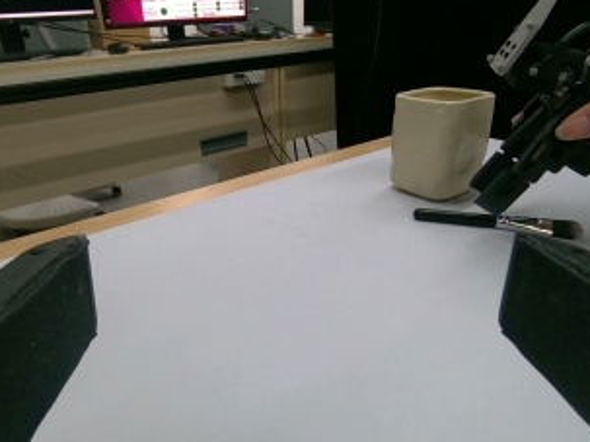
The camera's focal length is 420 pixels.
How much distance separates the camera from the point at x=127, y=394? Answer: 23.4 centimetres
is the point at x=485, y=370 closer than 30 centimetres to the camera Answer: Yes
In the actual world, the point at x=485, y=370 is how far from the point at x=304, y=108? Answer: 166.5 centimetres
